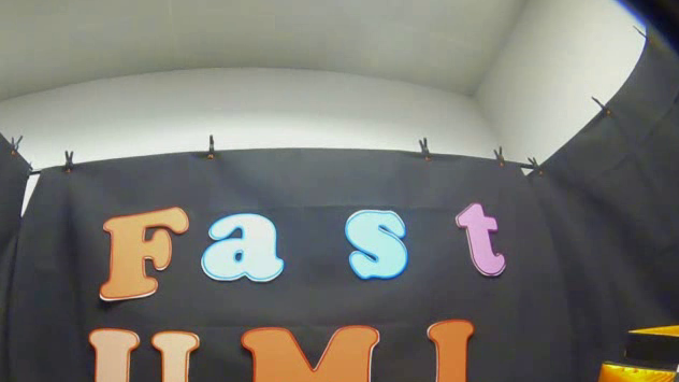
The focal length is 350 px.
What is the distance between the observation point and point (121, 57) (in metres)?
1.94

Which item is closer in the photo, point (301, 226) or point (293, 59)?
point (301, 226)

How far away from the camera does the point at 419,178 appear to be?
1.23 m

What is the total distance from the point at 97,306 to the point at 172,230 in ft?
1.13

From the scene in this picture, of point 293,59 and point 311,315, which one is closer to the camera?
point 311,315

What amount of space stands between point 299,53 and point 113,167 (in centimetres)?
171.1

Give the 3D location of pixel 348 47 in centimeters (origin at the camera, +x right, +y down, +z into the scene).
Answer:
(15.7, -119.1, 232.1)

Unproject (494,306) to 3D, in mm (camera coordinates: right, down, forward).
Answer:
(508, 349, 930)

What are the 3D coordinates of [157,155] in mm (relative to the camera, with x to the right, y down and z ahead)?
(-669, -180, 1160)

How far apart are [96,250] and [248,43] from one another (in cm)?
192.3

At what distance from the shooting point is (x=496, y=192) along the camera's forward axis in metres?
1.24

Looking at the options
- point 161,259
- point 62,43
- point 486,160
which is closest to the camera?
point 161,259

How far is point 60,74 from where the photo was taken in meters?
1.85

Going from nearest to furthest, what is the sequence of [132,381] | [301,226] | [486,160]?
[132,381] < [301,226] < [486,160]

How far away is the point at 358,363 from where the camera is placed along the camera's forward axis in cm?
74.9

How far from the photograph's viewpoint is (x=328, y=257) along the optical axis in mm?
945

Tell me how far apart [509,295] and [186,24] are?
7.662 ft

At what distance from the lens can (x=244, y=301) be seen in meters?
0.81

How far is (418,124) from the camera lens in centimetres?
236.9

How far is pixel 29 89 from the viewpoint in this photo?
5.990 feet

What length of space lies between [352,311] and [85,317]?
749 millimetres

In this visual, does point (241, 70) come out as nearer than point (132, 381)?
No

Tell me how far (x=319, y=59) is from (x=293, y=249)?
195.5 centimetres
